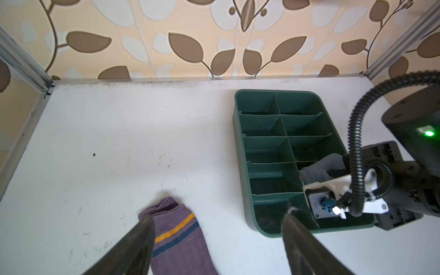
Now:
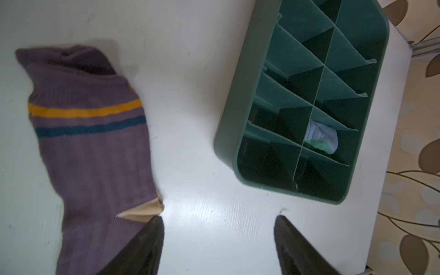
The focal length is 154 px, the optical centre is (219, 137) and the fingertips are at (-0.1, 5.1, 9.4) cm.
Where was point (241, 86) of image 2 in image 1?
[244, 175]
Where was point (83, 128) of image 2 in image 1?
[168, 244]
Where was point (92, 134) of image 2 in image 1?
[173, 246]
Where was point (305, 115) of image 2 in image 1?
[294, 169]
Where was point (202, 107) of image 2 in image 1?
[229, 199]
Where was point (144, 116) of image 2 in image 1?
[197, 222]
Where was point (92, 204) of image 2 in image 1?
out of view
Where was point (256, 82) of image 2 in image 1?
[246, 171]
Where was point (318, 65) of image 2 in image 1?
[283, 138]
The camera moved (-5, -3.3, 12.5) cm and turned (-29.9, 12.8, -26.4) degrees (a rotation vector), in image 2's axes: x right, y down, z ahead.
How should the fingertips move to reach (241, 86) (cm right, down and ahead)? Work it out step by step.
Same point in image 1: (244, 175)
Lens distortion: small
Without the rotation = (244, 175) rotated by (29.9, -12.8, 26.4) degrees = (209, 94)
Shift in x = 209 - 241 = -32 px
Pixels from centre = 209 - 219 = -10 px
Depth = (focal length * move right - pixels from centre * move ahead) / shift = (154 * (-5) - (-10) * 12.5) / (-32) = (-770 - (-125)) / (-32) = -645 / (-32) = 20.2 cm
Right of the camera: about 2.8 cm
Down from the camera: about -6.2 cm
Offset = (right, down, depth) - fingertips = (2.8, -6.2, 20.2) - (-0.1, 5.1, 9.4) = (2.9, -11.3, 10.8) cm
If I closed now, would that point be between the fingertips? no
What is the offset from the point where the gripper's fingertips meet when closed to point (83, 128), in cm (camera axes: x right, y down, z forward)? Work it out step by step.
Same point in image 1: (168, 244)
Lens distortion: small
Without the rotation = (168, 244) rotated by (29.9, -12.8, 26.4) degrees = (114, 120)
Shift in x = 114 - 83 = 31 px
Pixels from centre = 114 - 219 = -105 px
Depth = (focal length * move right - pixels from centre * move ahead) / shift = (154 * (-5) - (-105) * 12.5) / 31 = (-770 - (-1312.5)) / 31 = 542.5 / 31 = 17.5 cm
Right of the camera: about -15.6 cm
Down from the camera: about -0.9 cm
Offset = (right, down, depth) - fingertips = (-15.6, -0.9, 17.5) - (-0.1, 5.1, 9.4) = (-15.5, -6.0, 8.1) cm
If I closed now, would that point be between the fingertips? no
